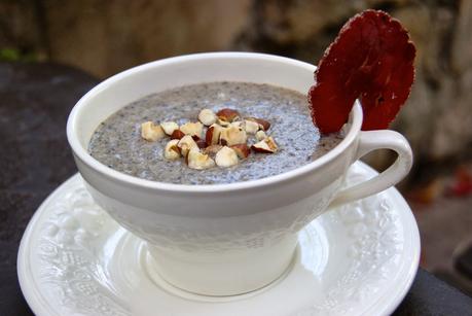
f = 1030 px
Weighing the gray chia pudding against the cup rim at (203,187) for camera distance, the nearer is the cup rim.
Ranking the chopped hazelnut at (200,161) and point (174,73) by depth, the farther comes out as point (174,73).
In the comparison between point (311,207) and point (126,82), the closer to the camera is point (311,207).
The nut topping at (214,140) lies at roughly 38.2 centimeters from the camera.
The depth of point (143,191) is 34.3 centimeters.
